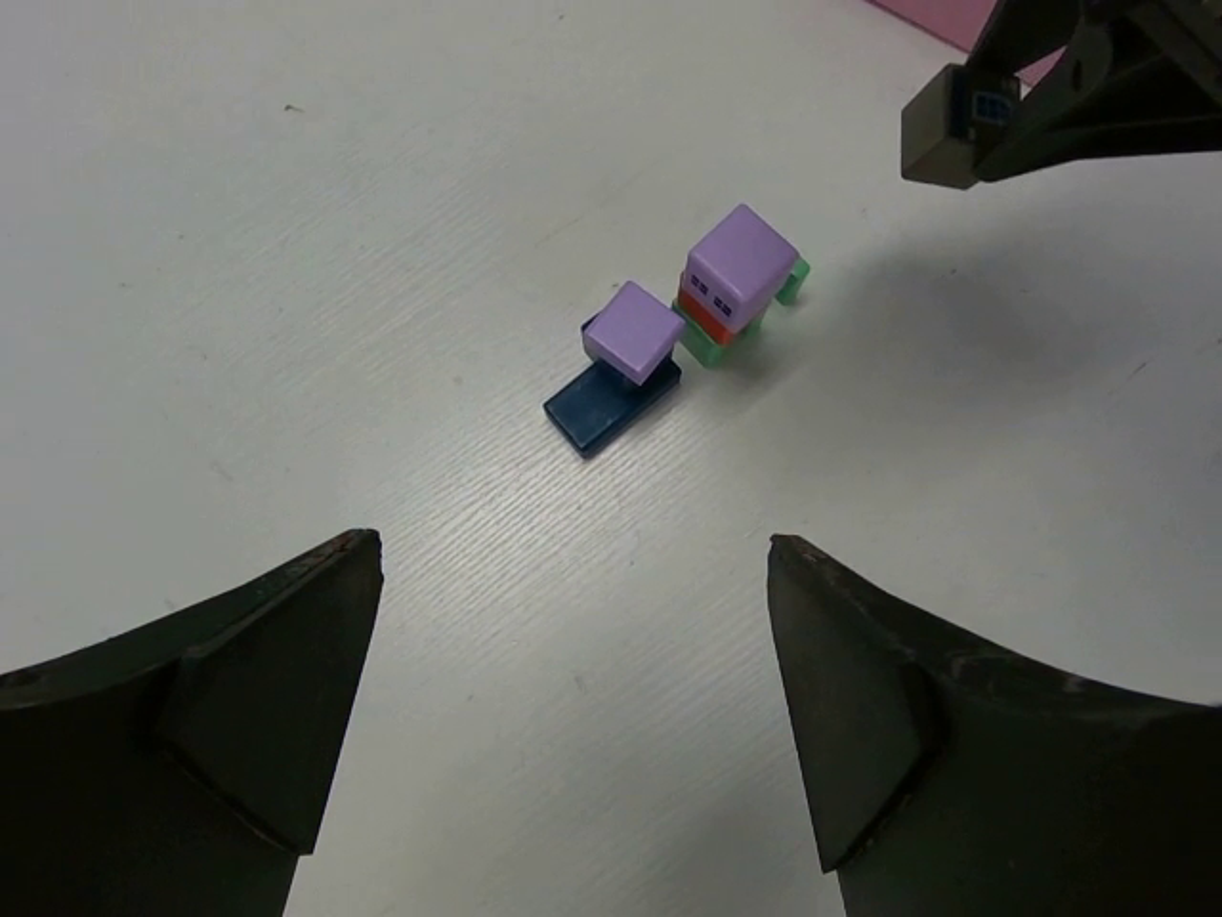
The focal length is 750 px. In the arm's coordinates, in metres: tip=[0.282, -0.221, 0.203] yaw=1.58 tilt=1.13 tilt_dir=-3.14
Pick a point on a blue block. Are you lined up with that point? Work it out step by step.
Blue block: at (600, 402)
Where the gripper would land, going straight down: (585, 606)
Gap right in the picture ≈ 0.007 m
Gap up in the picture ≈ 0.090 m
Picture right, in the arm's axes = (cos(yaw), sin(yaw)) = (cos(1.58), sin(1.58)) = (-0.009, 1.000)
Picture up, in the arm's axes = (-sin(yaw), cos(yaw)) = (-1.000, -0.009)
Move = gap right · picture right + gap up · picture up = 0.007 · (-0.009, 1.000) + 0.090 · (-1.000, -0.009) = (-0.090, 0.006) m
Target = tip + move = (0.282, -0.221) + (-0.090, 0.006) = (0.192, -0.215) m
Length of the move = √((-0.090)² + 0.006²) = 0.090 m
Lined up (within 0.02 m)? 0.090 ≥ 0.02, so no
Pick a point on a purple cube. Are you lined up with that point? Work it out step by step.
Purple cube: at (634, 333)
Where the gripper would land, going straight down: (585, 606)
Gap right in the picture ≈ 0.020 m
Gap up in the picture ≈ 0.103 m
Picture right, in the arm's axes = (cos(yaw), sin(yaw)) = (cos(1.58), sin(1.58)) = (-0.009, 1.000)
Picture up, in the arm's axes = (-sin(yaw), cos(yaw)) = (-1.000, -0.009)
Move = gap right · picture right + gap up · picture up = 0.020 · (-0.009, 1.000) + 0.103 · (-1.000, -0.009) = (-0.103, 0.019) m
Target = tip + move = (0.282, -0.221) + (-0.103, 0.019) = (0.179, -0.202) m
Length of the move = √((-0.103)² + 0.019²) = 0.105 m
Lined up (within 0.02 m)? 0.105 ≥ 0.02, so no
